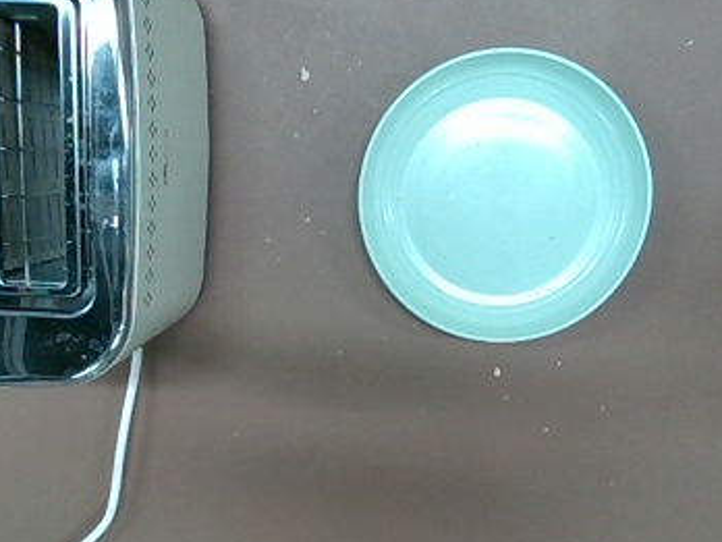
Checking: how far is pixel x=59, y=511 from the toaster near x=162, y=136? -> 342 mm
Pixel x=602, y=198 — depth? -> 562 mm
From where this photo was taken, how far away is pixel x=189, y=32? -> 519 mm
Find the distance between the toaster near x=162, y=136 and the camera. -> 451 mm
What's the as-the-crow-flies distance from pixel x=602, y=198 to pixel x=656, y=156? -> 49 mm
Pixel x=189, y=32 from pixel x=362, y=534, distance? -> 384 mm
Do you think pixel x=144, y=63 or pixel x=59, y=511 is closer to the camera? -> Pixel x=144, y=63
